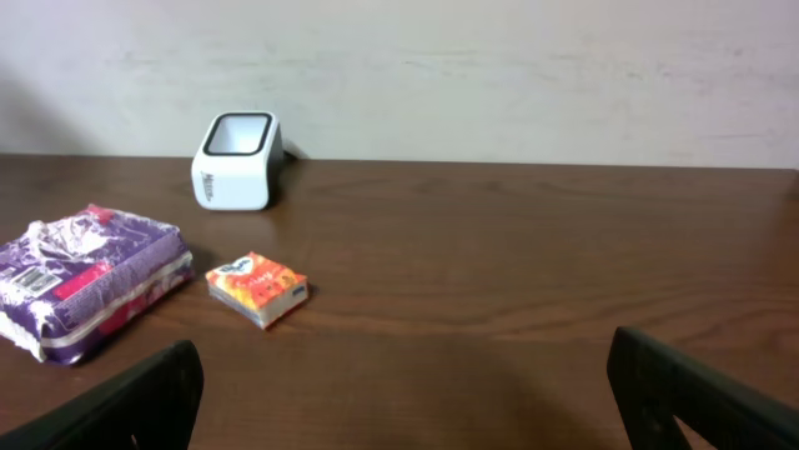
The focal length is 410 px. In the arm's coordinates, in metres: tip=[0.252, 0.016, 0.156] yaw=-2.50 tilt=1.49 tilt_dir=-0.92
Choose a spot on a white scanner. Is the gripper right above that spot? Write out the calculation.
White scanner: pixel (237, 161)
Spot straight below the gripper: below the picture
Offset right in the picture ≈ -0.180 m
Offset up in the picture ≈ 0.358 m
Picture right, in the arm's axes = (cos(yaw), sin(yaw)) = (cos(-2.50), sin(-2.50)) = (-0.801, -0.598)
Picture up, in the arm's axes = (-sin(yaw), cos(yaw)) = (0.598, -0.801)
Move = offset right × picture right + offset up × picture up = -0.180 × (-0.801, -0.598) + 0.358 × (0.598, -0.801) = (0.358, -0.179) m
New position = tip + move = (0.252, 0.016) + (0.358, -0.179) = (0.610, -0.163) m
Length of the move = √(0.358² + (-0.179)²) = 0.400 m
Lined up (within 0.02 m)? 0.400 ≥ 0.02, so no
